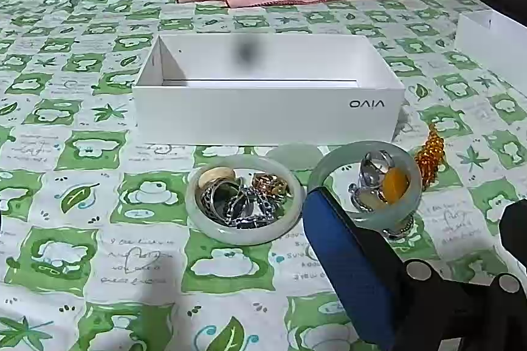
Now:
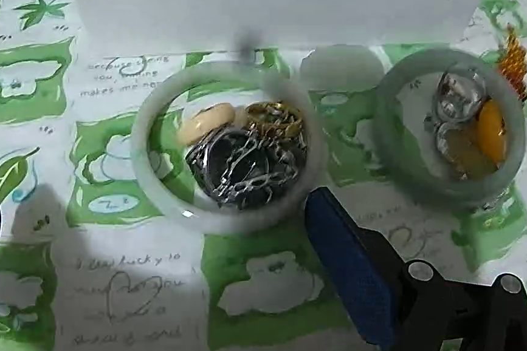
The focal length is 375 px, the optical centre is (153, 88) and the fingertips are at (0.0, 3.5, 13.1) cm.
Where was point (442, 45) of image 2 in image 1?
[378, 143]
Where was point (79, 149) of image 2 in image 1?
[124, 186]
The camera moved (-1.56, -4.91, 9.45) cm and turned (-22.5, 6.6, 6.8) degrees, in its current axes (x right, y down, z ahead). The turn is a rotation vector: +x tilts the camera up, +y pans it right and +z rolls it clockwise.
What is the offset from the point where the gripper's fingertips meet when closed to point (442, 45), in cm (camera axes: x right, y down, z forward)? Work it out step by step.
Match in image 1: (378, 143)
Lens distortion: too large to triangulate
Estimated depth: about 14.7 cm
Right of the camera: about 14.6 cm
Down from the camera: about -2.2 cm
Offset = (right, down, depth) - fingertips = (14.6, -2.2, 14.7) - (0.0, 3.5, 13.1) = (14.6, -5.7, 1.6) cm
Between the fingers? no
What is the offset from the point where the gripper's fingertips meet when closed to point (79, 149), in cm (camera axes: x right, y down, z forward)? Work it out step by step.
Match in image 1: (124, 186)
Lens distortion: small
Corrected for the turn = (124, 186) rotated by (22.5, -6.6, -6.8) degrees = (84, 42)
Shift in y = 42 - 149 = -107 px
Pixels from centre = 42 - 88 = -46 px
Depth = (focal length * move down - pixels from centre * move ahead) / shift = (375 * (-4.91) - (-46) * 9.45) / (-107) = (-1841.25 - (-434.7)) / (-107) = -1406.55 / (-107) = 13.1 cm
Right of the camera = (x - centre x) * depth / focal length = (79 - 153) * 13.1 / 375 = -2.6 cm
Down from the camera = (y - centre y) * depth / focal length = (149 - 88) * 13.1 / 375 = 2.1 cm
Offset = (right, down, depth) - fingertips = (-2.6, 2.1, 13.1) - (0.0, 3.5, 13.1) = (-2.6, -1.4, 0.0) cm
Between the fingers? maybe
